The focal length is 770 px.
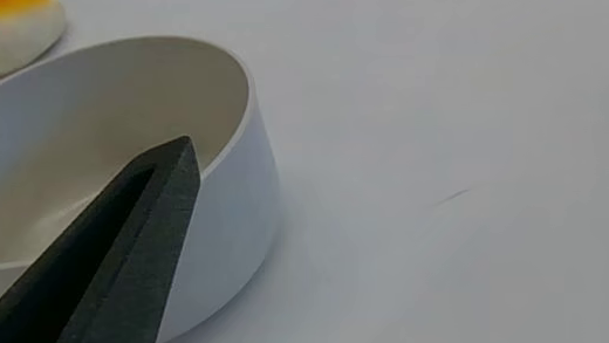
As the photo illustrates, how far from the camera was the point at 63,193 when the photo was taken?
32.5cm

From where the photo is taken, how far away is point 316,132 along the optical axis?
345 mm

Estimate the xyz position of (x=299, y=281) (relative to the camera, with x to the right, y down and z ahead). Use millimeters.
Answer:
(-1, 39, 275)

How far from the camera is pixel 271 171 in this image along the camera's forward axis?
274mm

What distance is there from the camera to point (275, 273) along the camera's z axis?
11.07 inches

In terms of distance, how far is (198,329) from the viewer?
0.270 meters

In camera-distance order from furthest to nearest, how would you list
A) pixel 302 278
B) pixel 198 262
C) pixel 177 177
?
pixel 302 278 → pixel 198 262 → pixel 177 177

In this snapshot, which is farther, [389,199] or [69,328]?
[389,199]

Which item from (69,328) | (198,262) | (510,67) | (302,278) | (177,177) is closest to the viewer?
(69,328)

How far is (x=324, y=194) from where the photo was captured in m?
0.310

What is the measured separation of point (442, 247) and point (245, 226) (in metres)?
0.071

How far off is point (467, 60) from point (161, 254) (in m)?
0.276

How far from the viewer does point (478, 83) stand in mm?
346

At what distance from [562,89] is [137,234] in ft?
0.869

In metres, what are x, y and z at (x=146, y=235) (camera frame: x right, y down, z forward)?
(-0.021, 0.009, 0.110)

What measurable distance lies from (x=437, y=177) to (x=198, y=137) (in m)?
0.096

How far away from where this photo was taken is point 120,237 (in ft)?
0.346

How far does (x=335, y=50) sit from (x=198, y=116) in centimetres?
11.6

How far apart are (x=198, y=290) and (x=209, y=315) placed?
0.014m

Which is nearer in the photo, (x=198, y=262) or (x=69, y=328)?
(x=69, y=328)

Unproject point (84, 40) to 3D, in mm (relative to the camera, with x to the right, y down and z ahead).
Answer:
(-125, -76, 470)

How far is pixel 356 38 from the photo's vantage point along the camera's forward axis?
1.323 feet

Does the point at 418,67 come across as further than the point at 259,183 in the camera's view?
Yes
